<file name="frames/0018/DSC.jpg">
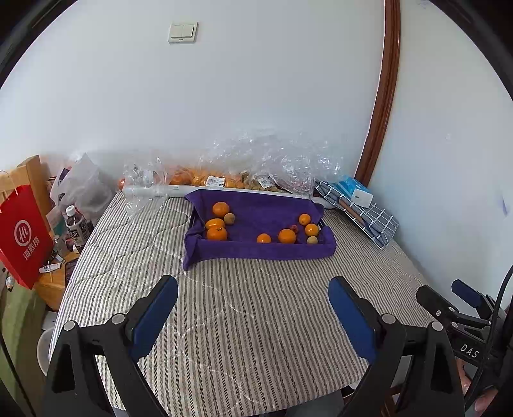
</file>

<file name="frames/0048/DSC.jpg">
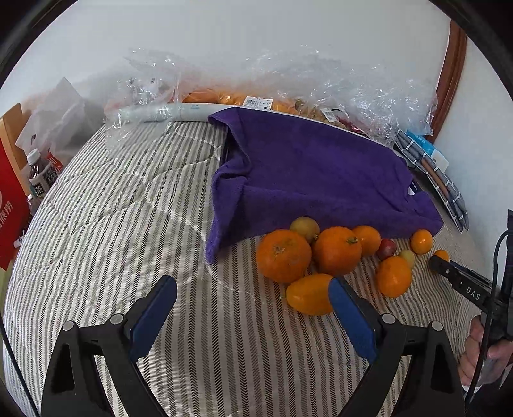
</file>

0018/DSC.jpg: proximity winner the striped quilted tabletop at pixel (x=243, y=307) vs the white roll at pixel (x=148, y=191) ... striped quilted tabletop
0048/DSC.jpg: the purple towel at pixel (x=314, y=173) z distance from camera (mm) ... 242
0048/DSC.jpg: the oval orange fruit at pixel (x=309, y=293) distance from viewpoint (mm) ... 122
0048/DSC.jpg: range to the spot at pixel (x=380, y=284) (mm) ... 151
